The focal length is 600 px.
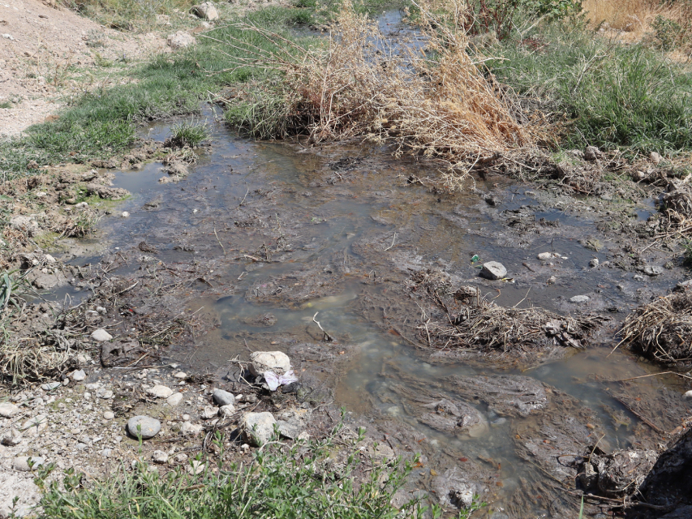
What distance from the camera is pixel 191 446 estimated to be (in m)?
2.88

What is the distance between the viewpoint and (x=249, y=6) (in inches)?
548

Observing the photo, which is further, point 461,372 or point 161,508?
point 461,372

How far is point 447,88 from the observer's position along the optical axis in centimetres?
628

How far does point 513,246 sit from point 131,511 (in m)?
3.50

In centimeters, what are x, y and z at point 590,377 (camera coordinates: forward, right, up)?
(334, 139, -67)

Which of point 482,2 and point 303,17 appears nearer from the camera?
point 482,2

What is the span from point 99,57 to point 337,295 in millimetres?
7308

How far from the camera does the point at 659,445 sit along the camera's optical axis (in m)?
2.83

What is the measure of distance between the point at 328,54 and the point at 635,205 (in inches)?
154

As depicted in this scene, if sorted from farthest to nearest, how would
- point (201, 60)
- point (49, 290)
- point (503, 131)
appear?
1. point (201, 60)
2. point (503, 131)
3. point (49, 290)

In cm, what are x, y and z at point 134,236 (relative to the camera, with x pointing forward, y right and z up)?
(500, -172, 19)

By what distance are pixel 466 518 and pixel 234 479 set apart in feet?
2.88

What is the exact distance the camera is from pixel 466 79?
630cm

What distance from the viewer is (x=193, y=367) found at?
11.4ft

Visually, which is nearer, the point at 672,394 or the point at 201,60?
the point at 672,394

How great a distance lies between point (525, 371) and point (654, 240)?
2.06 m

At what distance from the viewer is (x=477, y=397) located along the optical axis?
321cm

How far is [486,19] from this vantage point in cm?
940

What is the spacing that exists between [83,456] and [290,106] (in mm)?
5254

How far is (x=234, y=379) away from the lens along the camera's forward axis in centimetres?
334

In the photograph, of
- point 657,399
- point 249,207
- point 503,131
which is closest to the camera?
point 657,399

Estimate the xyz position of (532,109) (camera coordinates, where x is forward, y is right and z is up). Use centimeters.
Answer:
(682, 217, 174)
